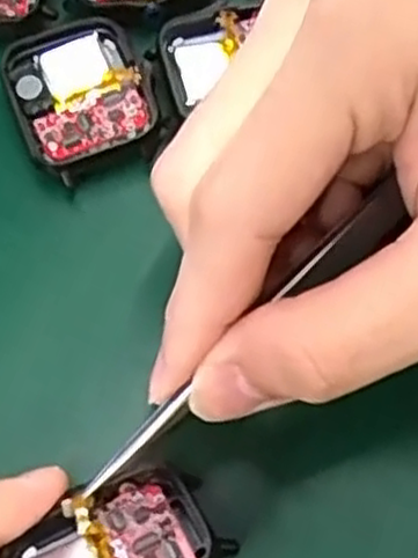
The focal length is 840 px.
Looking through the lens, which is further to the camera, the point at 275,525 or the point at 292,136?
the point at 275,525

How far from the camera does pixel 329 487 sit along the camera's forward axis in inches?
8.19

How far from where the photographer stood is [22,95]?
23.1 centimetres

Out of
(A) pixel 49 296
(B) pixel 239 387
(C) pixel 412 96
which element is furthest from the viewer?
(A) pixel 49 296

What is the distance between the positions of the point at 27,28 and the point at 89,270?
77 mm

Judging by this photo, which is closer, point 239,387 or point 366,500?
point 239,387

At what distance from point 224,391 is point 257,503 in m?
0.04

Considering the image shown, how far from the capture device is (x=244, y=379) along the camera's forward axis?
0.17m

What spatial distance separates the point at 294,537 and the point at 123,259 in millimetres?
82

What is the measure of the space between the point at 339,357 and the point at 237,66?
0.06 metres

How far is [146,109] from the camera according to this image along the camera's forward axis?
231 millimetres

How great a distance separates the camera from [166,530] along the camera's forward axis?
0.580 ft

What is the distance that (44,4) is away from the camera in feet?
0.80

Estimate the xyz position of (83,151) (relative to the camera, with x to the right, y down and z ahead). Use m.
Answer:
(-0.034, -0.035, 0.228)

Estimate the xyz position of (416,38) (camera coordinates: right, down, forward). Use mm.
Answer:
(37, -42, 148)

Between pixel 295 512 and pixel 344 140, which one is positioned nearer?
pixel 344 140

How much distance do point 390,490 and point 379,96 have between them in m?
0.10

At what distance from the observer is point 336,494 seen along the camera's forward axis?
20.8cm

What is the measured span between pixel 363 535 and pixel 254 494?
0.03m

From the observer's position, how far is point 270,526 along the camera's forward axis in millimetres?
204

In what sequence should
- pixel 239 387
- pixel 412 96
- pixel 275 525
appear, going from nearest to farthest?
pixel 412 96 → pixel 239 387 → pixel 275 525

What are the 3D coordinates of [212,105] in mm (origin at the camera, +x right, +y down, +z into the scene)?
(1, -36, 174)

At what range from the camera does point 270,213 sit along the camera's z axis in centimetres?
16.1
